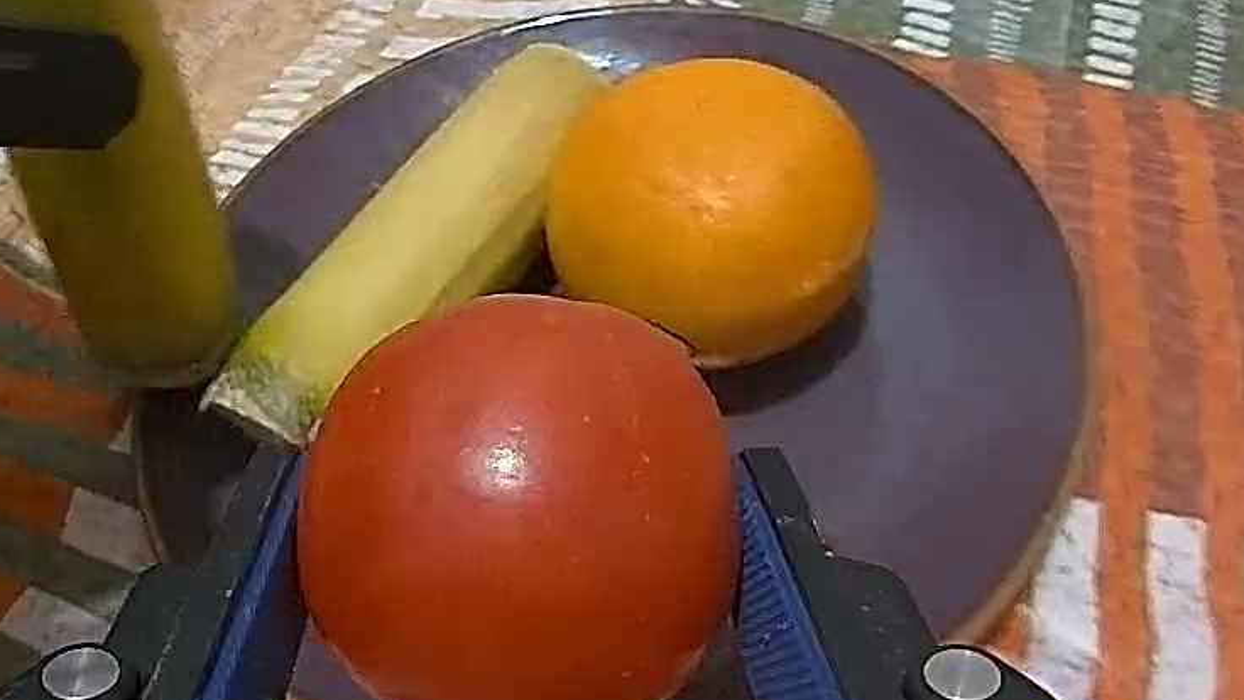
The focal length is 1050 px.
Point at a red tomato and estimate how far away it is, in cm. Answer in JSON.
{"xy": [518, 516], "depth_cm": 9.3}
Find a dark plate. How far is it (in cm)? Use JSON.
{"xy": [982, 288], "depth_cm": 18.9}
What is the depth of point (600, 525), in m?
0.09
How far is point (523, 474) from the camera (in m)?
0.10
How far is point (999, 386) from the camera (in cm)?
17.3
